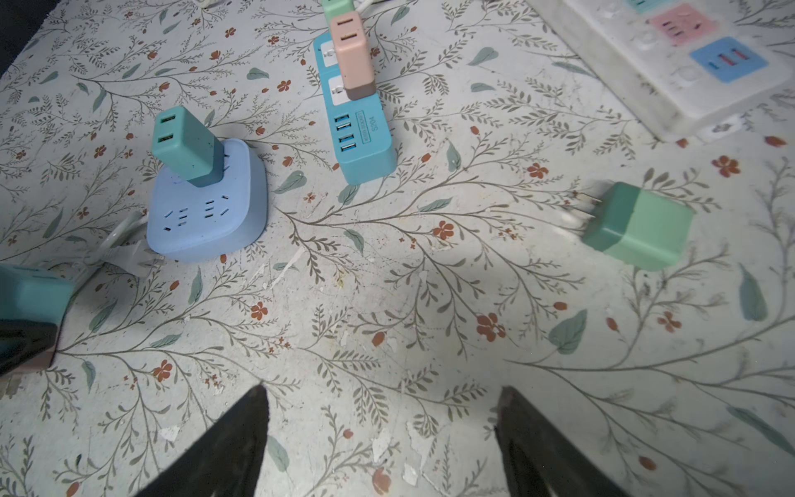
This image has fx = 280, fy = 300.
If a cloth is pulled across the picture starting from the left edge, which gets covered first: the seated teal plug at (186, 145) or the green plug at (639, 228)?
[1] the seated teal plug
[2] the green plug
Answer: [1] the seated teal plug
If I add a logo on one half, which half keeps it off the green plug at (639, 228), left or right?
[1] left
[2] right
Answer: [1] left
